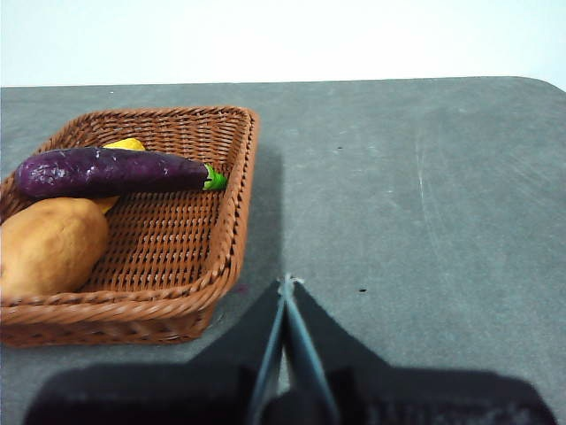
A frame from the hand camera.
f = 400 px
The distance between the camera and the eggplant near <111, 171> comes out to 29.9 cm.
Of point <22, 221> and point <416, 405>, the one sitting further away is point <22, 221>.
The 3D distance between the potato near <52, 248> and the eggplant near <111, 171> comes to 7.7 cm.
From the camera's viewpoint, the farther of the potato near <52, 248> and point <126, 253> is point <126, 253>.
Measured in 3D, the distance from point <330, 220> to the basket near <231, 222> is 13.0 cm.
